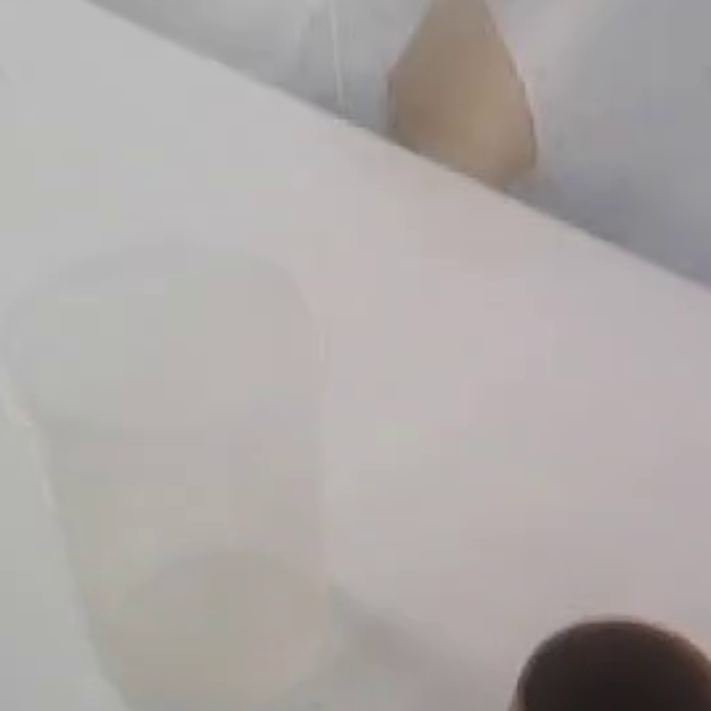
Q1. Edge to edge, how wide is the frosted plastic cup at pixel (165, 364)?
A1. 3.4 in

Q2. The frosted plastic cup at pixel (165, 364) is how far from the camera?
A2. 18.2 in

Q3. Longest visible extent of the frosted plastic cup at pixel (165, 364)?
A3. 6.4 in

